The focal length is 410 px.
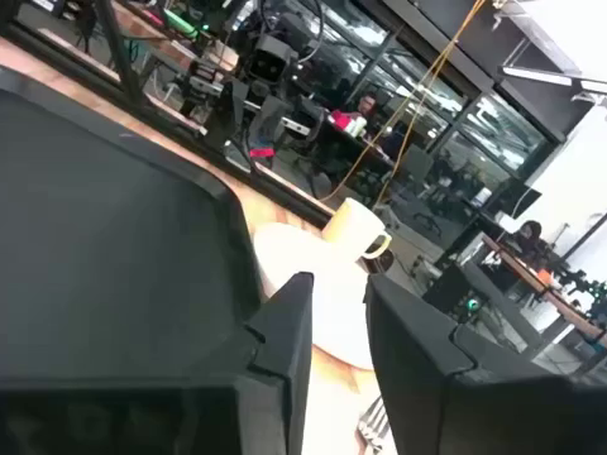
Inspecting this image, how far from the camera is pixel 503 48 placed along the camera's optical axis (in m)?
4.376

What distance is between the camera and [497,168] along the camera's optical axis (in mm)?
4737

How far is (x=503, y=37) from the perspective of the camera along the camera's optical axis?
433.9 centimetres

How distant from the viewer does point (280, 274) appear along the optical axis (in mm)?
542

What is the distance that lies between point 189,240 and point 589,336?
3289mm

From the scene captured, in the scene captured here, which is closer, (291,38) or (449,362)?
(449,362)

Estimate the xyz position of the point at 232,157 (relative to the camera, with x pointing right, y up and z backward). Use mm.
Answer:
(-129, 126, -747)

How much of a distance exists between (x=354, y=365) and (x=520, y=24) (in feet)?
15.994

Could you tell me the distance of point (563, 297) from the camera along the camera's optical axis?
124.04 inches

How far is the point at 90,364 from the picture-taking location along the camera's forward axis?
0.897 ft

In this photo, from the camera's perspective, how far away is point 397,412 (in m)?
0.081

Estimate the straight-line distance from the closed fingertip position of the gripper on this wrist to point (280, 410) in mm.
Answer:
53

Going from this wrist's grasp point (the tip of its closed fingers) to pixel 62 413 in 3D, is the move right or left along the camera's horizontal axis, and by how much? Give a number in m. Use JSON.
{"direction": "left", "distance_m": 0.032}

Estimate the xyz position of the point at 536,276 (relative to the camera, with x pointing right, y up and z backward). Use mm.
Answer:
(1815, -378, -3189)

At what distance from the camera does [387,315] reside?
8.4 centimetres

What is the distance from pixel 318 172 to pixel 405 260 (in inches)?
52.09

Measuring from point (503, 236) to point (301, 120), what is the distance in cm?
346.7

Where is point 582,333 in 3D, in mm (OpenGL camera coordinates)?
(1991, -754, -2917)

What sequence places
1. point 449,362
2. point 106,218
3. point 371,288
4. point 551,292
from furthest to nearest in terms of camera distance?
point 551,292, point 106,218, point 371,288, point 449,362

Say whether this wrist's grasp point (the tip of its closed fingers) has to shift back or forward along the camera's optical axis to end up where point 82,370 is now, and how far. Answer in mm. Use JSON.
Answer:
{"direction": "forward", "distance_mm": 157}

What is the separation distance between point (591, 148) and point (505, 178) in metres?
0.881

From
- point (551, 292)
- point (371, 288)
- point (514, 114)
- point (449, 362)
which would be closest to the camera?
point (449, 362)

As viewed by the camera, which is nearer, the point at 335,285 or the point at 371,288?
the point at 371,288

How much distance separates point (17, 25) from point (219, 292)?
555 millimetres

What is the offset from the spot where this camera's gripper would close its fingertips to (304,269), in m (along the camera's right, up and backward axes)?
(-0.011, -0.043, -0.488)

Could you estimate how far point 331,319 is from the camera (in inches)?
20.77

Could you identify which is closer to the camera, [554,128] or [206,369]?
[206,369]
